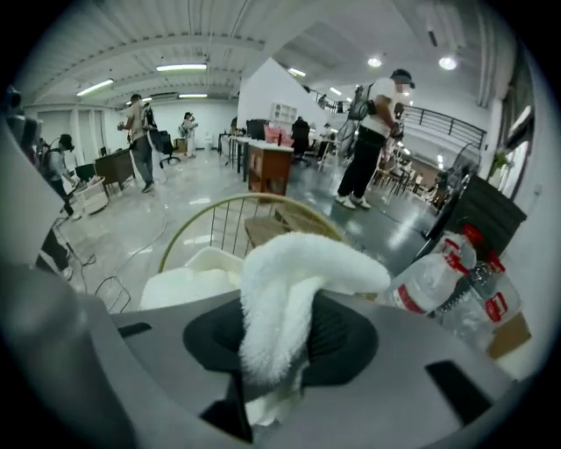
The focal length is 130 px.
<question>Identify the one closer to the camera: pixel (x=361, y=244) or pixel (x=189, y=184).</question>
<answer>pixel (x=361, y=244)</answer>
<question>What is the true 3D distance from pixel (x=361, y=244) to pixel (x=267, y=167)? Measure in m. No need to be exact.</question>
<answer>1.3</answer>
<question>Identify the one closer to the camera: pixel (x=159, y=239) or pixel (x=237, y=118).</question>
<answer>pixel (x=159, y=239)</answer>
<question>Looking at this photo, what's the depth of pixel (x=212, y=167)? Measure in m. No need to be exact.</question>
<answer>3.1</answer>
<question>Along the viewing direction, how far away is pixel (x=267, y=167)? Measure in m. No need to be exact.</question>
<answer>1.5</answer>
